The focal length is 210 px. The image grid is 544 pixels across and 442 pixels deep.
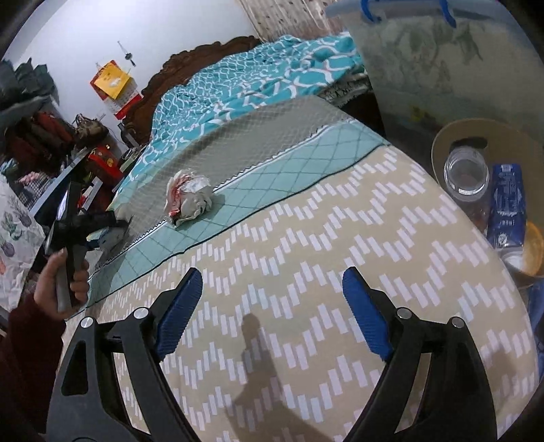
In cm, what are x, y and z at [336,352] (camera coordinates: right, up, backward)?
(3.6, -7.3, -9.5)

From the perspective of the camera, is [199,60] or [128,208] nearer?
[128,208]

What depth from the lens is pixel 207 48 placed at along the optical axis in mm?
1568

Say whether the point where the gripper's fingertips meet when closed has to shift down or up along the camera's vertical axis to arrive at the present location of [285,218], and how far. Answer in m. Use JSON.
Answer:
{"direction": "up", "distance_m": 0.037}

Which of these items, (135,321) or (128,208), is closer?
(135,321)

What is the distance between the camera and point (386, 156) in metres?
0.163

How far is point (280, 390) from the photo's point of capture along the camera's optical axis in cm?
9.1

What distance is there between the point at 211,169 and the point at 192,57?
2143 mm

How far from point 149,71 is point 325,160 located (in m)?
2.399

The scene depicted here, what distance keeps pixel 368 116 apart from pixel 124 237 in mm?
614

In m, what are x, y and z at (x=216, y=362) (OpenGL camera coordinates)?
(-0.038, -0.098, -0.117)

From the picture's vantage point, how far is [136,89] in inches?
61.96

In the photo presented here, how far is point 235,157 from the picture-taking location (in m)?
0.309

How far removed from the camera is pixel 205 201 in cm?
23.3

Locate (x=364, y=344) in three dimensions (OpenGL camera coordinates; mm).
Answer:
(50, -67, -91)

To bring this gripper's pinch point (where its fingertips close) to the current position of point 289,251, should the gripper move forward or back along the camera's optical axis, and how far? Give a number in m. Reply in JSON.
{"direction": "forward", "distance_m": 0.025}

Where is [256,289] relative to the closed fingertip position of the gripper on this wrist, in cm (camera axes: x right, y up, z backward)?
(-1.2, -1.3, -1.6)

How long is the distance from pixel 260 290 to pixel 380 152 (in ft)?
0.523

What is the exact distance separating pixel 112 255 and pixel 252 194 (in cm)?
31.0

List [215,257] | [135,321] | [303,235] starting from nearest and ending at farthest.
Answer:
[135,321]
[303,235]
[215,257]

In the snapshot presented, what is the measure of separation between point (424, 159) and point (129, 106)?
2.531 metres

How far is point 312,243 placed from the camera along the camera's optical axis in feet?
0.491

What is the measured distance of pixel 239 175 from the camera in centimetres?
26.6

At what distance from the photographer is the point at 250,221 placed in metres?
0.194

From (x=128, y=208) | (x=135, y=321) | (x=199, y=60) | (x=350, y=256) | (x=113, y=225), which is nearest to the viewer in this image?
(x=135, y=321)

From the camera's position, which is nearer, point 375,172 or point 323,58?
point 375,172

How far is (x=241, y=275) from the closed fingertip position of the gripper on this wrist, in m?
0.038
